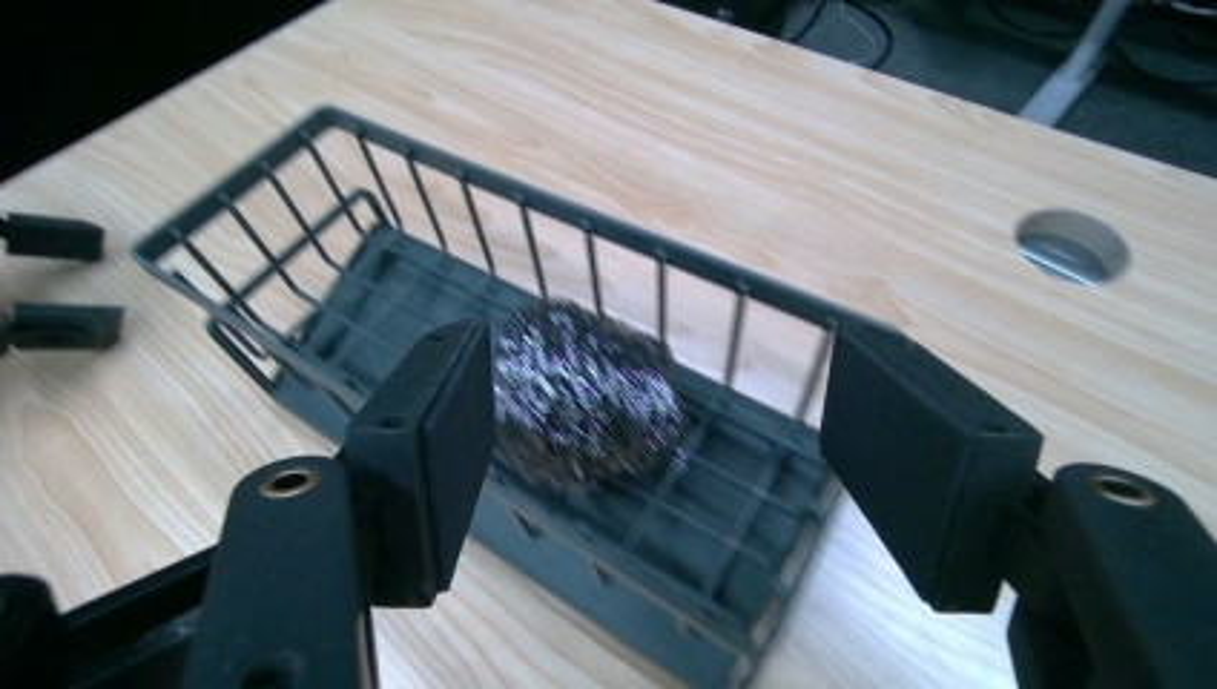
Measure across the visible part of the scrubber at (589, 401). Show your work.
Physical size: about 5.3 cm
Edges: (589, 311), (589, 492)
Apparent size = 492 - 311 = 181 px
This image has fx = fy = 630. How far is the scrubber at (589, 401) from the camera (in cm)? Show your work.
Depth = focal length * physical size / apparent size = 630 * 5.3 / 181 = 18.4 cm
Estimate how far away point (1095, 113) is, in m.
1.362
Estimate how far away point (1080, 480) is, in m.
0.067
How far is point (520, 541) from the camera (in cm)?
22.8
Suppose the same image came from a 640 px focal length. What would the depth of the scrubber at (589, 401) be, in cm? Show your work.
Depth = focal length * physical size / apparent size = 640 * 5.3 / 181 = 18.7 cm
